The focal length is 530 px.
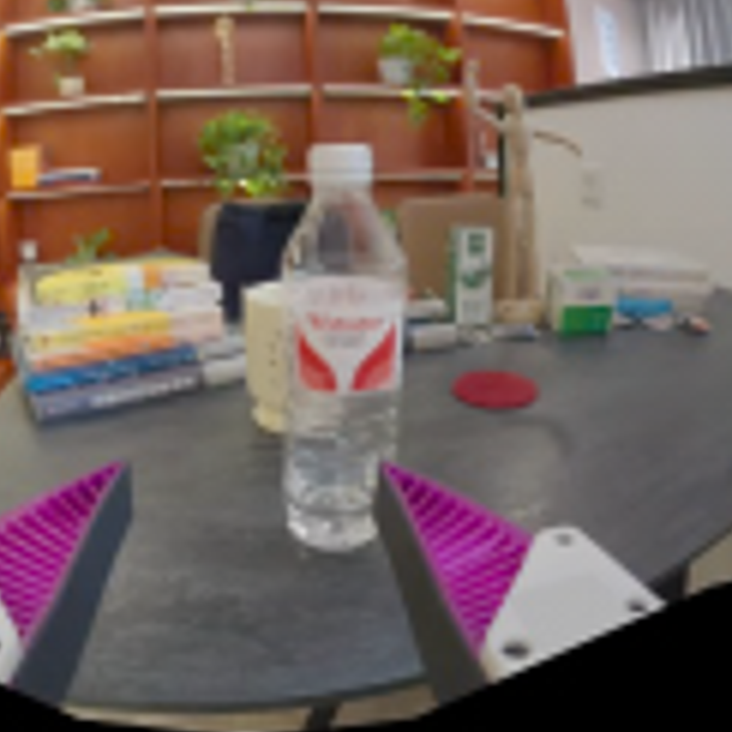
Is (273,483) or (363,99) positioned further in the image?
(363,99)

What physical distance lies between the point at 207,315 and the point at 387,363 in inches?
13.03

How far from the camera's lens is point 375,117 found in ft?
8.246

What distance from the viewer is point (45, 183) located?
2.148 meters

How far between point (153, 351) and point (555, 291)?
1.675 ft

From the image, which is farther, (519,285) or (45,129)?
(45,129)

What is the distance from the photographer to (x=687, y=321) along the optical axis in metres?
0.675

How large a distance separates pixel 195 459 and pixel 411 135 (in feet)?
8.505

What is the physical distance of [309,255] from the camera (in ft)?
0.761

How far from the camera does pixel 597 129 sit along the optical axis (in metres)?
1.144

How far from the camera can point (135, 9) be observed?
1.872m

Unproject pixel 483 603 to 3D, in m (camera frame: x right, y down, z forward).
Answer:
(0.025, 0.048, 0.095)

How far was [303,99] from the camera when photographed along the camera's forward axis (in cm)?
239.1

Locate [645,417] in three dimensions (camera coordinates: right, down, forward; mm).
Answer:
(263, 60, 436)

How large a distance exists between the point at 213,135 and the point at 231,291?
141.8cm

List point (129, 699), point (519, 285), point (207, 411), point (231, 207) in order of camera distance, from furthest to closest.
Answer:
point (231, 207) > point (519, 285) > point (207, 411) > point (129, 699)

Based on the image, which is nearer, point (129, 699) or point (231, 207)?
point (129, 699)

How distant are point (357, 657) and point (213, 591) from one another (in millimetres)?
87

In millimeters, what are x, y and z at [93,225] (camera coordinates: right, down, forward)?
(-1404, -706, 2386)

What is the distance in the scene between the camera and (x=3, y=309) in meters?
2.273

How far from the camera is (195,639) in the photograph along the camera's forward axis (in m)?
0.221

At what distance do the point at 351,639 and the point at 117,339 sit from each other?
0.370m

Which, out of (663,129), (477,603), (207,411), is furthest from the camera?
(663,129)
